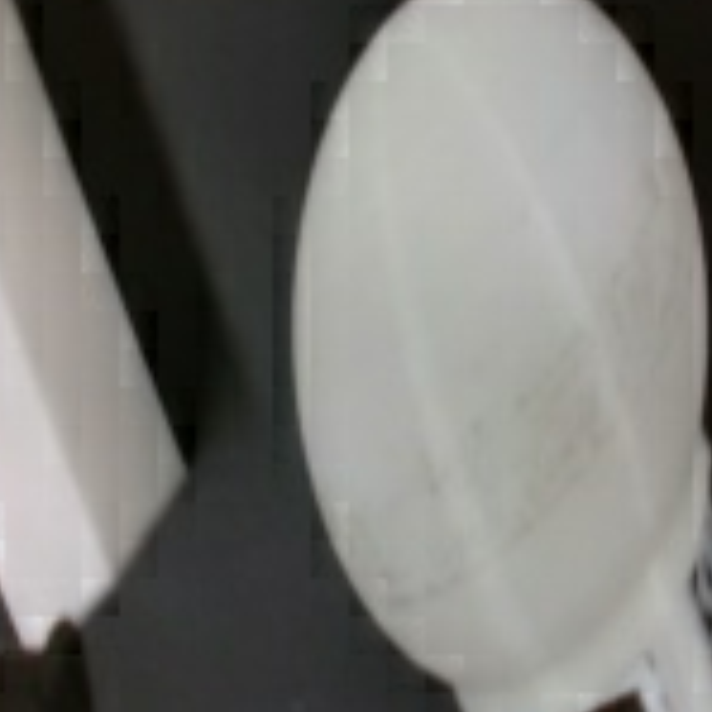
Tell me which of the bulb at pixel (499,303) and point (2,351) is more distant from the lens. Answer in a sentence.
Seen from the camera, of the bulb at pixel (499,303) and point (2,351) the further one is point (2,351).
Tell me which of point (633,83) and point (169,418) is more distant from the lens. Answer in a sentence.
Seen from the camera, of point (633,83) and point (169,418) the further one is point (169,418).
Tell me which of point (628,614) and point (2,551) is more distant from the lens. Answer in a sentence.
Seen from the camera, of point (628,614) and point (2,551) the further one is point (2,551).
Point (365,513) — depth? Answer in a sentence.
By my estimate, point (365,513) is 95 mm from the camera.
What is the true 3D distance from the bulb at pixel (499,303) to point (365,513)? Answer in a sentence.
The estimated distance from point (365,513) to the bulb at pixel (499,303) is 23 mm.
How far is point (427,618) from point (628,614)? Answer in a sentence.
The segment joining point (427,618) and point (628,614) has a length of 26 mm.
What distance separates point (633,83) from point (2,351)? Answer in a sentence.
The Euclidean distance from point (633,83) to point (2,351) measures 105 mm.
